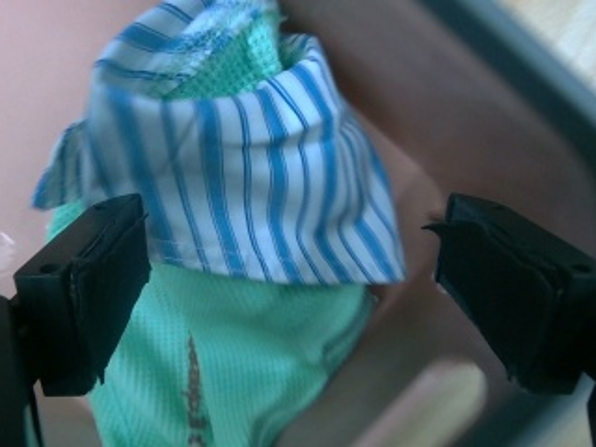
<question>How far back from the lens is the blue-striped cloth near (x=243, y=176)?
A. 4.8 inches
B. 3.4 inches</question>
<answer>A.</answer>
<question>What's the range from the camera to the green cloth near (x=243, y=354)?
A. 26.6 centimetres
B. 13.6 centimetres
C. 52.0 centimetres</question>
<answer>B.</answer>
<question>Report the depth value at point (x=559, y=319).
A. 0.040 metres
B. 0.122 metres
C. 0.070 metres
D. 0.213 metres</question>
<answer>C.</answer>
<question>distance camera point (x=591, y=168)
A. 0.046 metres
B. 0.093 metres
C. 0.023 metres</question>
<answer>B.</answer>
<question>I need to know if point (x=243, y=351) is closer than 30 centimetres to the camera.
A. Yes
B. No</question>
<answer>A.</answer>
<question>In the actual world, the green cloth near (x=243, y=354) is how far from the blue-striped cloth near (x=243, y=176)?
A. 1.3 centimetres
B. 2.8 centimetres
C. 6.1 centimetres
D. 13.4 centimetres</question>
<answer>C.</answer>
